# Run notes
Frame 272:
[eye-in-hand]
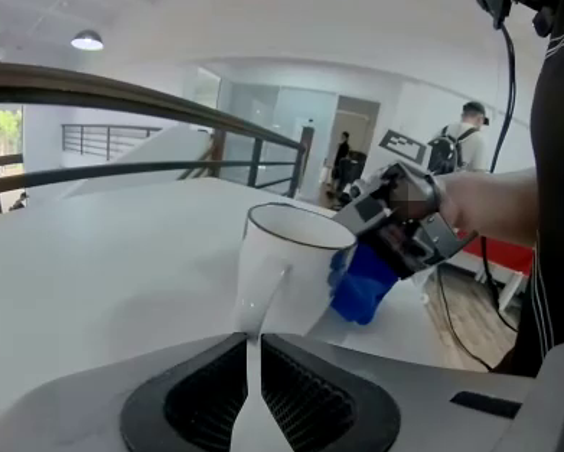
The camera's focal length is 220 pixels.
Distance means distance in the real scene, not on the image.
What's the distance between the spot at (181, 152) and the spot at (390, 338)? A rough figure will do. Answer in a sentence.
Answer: The distance is about 3.0 m.
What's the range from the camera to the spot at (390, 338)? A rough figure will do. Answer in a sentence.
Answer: I'd estimate 0.2 m.
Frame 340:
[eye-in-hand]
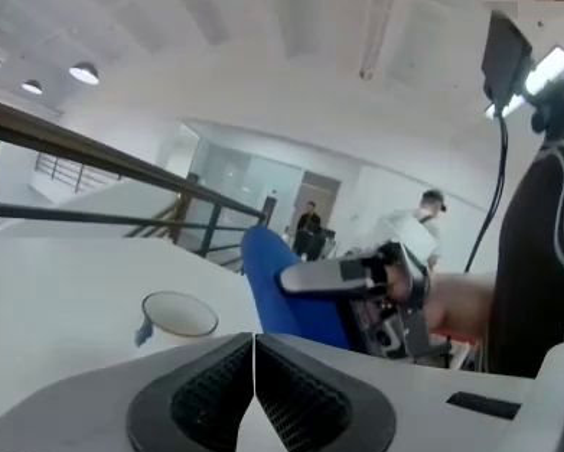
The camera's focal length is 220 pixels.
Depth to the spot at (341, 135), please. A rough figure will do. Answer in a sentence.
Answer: It's about 3.0 m away.
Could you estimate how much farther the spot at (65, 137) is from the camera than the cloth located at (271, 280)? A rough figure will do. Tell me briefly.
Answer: Looks like 0.2 m.
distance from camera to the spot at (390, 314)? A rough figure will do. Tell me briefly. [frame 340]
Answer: 0.2 m, roughly.
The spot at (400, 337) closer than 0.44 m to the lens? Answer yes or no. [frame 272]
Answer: yes
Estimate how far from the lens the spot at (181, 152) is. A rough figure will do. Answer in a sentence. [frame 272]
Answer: I'd estimate 2.6 m.
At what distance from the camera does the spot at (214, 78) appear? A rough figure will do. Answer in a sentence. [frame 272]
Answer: It's 4.0 m away.
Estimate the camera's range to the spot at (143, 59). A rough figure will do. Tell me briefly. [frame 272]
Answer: Depth: 3.1 m.
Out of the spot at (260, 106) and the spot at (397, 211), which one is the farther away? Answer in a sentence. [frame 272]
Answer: The spot at (260, 106) lies farther out.
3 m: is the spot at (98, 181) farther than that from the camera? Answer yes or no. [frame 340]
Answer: yes
